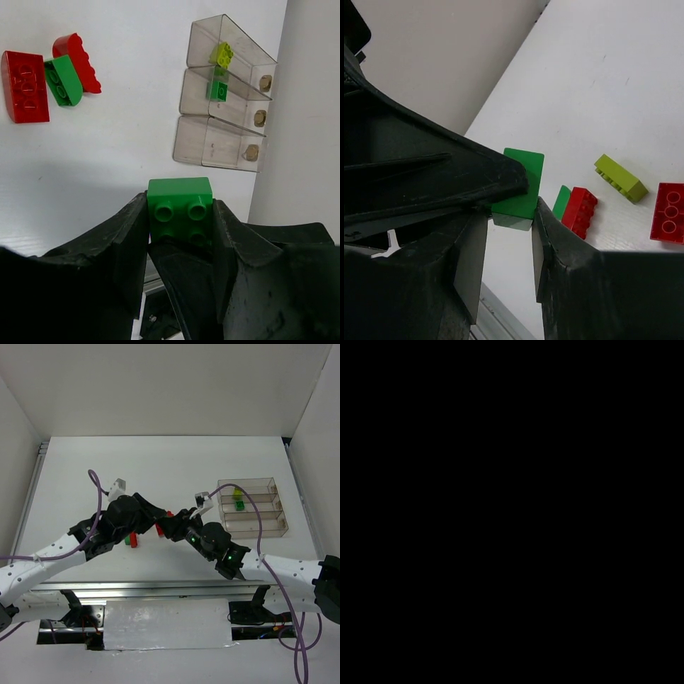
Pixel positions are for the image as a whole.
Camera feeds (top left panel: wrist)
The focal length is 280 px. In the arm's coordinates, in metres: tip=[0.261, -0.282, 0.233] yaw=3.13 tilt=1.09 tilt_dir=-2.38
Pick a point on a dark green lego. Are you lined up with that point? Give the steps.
Dark green lego: at (180, 205)
Where the gripper would land if lowered vertically: (10, 160)
Error right in the picture ≈ -0.013 m (measured in the arm's xy plane; from this camera angle, the point appears right of the landing spot)
Error up in the picture ≈ 0.004 m
Picture right, in the arm's axes = (cos(yaw), sin(yaw)) = (cos(3.13), sin(3.13)) = (-1.000, 0.012)
Picture up, in the arm's axes = (-sin(yaw), cos(yaw)) = (-0.012, -1.000)
Move = error right × picture right + error up × picture up = -0.013 × (-1.000, 0.012) + 0.004 × (-0.012, -1.000) = (0.013, -0.004) m
New position = tip + move = (0.261, -0.282) + (0.013, -0.004) = (0.274, -0.286) m
Length of the move = √(0.013² + (-0.004)²) = 0.014 m
Lined up (within 0.02 m)? 0.014 < 0.02, so yes
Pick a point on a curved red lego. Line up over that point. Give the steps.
Curved red lego: at (79, 60)
Where the gripper would land if lowered vertically: (10, 160)
Error right in the picture ≈ 0.063 m
Error up in the picture ≈ 0.099 m
Picture right, in the arm's axes = (cos(yaw), sin(yaw)) = (cos(3.13), sin(3.13)) = (-1.000, 0.012)
Picture up, in the arm's axes = (-sin(yaw), cos(yaw)) = (-0.012, -1.000)
Move = error right × picture right + error up × picture up = 0.063 × (-1.000, 0.012) + 0.099 × (-0.012, -1.000) = (-0.064, -0.098) m
New position = tip + move = (0.261, -0.282) + (-0.064, -0.098) = (0.197, -0.380) m
Length of the move = √((-0.064)² + (-0.098)²) = 0.117 m
Already lined up (within 0.02 m)? 0.117 ≥ 0.02, so no
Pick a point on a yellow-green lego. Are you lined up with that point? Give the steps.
Yellow-green lego: at (221, 54)
Where the gripper would land if lowered vertically: (10, 160)
Error right in the picture ≈ 0.346 m
Error up in the picture ≈ 0.148 m
Picture right, in the arm's axes = (cos(yaw), sin(yaw)) = (cos(3.13), sin(3.13)) = (-1.000, 0.012)
Picture up, in the arm's axes = (-sin(yaw), cos(yaw)) = (-0.012, -1.000)
Move = error right × picture right + error up × picture up = 0.346 × (-1.000, 0.012) + 0.148 × (-0.012, -1.000) = (-0.348, -0.144) m
New position = tip + move = (0.261, -0.282) + (-0.348, -0.144) = (-0.087, -0.426) m
Length of the move = √((-0.348)² + (-0.144)²) = 0.377 m
Lined up (within 0.02 m)? 0.377 ≥ 0.02, so no
